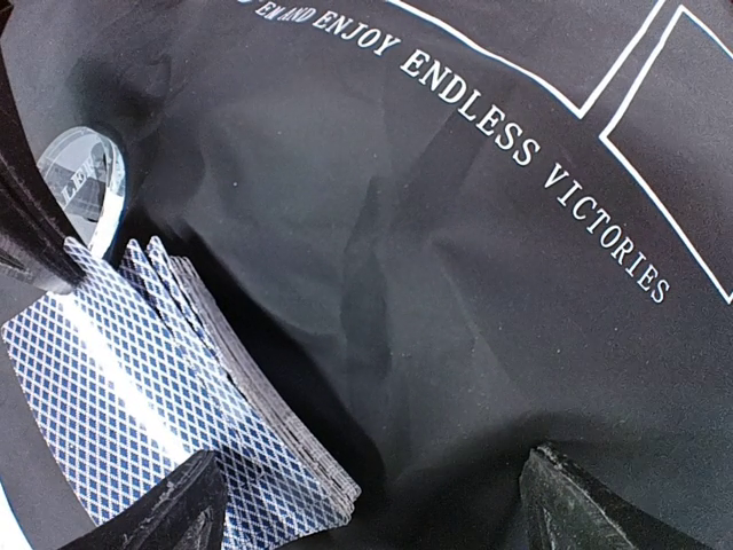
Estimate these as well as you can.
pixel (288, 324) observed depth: 4 in
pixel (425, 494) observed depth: 4 in
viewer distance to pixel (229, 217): 4 in
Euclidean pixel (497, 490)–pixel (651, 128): 5 in
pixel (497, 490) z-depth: 4 in
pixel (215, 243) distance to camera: 4 in
